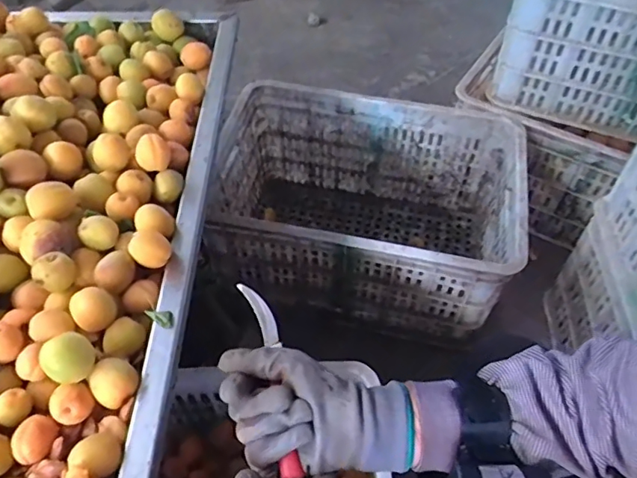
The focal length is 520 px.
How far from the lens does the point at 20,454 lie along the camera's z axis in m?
0.416

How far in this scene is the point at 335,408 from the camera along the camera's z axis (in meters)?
0.368

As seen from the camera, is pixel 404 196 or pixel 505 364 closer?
pixel 505 364

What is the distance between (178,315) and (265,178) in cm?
72.3

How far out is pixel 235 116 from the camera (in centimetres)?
99.0

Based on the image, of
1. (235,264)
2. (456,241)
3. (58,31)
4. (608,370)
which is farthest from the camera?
(456,241)

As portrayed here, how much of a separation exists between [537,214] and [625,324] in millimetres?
399

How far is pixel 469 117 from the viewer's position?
0.942 meters

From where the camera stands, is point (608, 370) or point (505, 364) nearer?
point (608, 370)

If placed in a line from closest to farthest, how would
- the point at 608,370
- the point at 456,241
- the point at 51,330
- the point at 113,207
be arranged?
the point at 608,370, the point at 51,330, the point at 113,207, the point at 456,241

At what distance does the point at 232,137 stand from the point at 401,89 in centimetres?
75.2

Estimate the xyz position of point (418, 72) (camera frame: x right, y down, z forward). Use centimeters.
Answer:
(28.7, -48.1, 149.2)

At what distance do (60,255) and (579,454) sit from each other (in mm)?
460

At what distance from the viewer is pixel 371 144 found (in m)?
1.065

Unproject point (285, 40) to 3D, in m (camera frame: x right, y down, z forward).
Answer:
(-0.091, -0.543, 1.418)

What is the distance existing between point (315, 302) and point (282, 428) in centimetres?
60.8

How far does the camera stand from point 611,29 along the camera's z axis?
2.733ft

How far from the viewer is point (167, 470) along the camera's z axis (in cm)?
72.9

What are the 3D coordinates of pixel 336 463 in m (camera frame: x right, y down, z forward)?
(0.012, 0.158, 0.365)

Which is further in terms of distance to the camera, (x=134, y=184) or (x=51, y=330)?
(x=134, y=184)

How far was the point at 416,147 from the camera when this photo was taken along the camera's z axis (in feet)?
3.429

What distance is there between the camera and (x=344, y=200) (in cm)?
118.0

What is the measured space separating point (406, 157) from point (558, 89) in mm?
313
